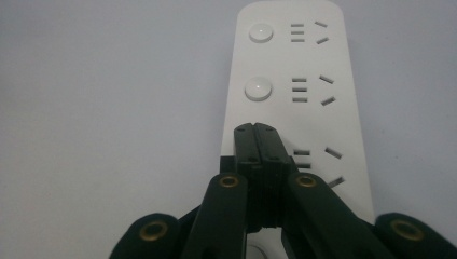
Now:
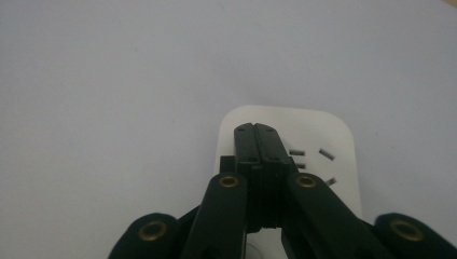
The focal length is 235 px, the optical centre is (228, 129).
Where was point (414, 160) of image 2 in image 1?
[406, 45]
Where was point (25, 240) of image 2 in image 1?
[99, 117]
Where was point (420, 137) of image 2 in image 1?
[413, 29]
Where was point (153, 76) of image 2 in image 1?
[185, 11]
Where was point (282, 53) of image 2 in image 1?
out of view
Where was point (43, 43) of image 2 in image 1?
[101, 0]
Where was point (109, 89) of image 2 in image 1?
[152, 22]
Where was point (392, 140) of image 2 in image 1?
[387, 34]
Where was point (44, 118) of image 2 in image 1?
[106, 45]
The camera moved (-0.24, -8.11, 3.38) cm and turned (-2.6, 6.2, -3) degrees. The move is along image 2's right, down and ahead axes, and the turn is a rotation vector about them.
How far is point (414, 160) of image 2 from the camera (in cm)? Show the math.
Same point in image 1: (406, 45)
Lens distortion: small
With the camera's turn undone = (406, 45) rotated by (2.6, -6.2, 3) degrees = (375, 48)
Parallax in y = 48 − 160 = -112 px
Pixels from centre = 48 − 129 = -81 px
Depth = (focal length × move down − pixels from centre × move ahead) ÷ parallax = (235 × (-8.11) − (-81) × 3.38) ÷ (-112) = (-1905.85 − (-273.78)) ÷ (-112) = -1632.07 ÷ (-112) = 14.6 cm
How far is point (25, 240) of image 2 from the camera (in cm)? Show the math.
Same point in image 1: (99, 117)
Lens distortion: small
With the camera's turn undone = (99, 117) rotated by (2.6, -6.2, 3) degrees = (64, 97)
Parallax in y = 97 − 240 = -143 px
Pixels from centre = 97 − 129 = -32 px
Depth = (focal length × move down − pixels from centre × move ahead) ÷ parallax = (235 × (-8.11) − (-32) × 3.38) ÷ (-143) = (-1905.85 − (-108.16)) ÷ (-143) = -1797.69 ÷ (-143) = 12.6 cm
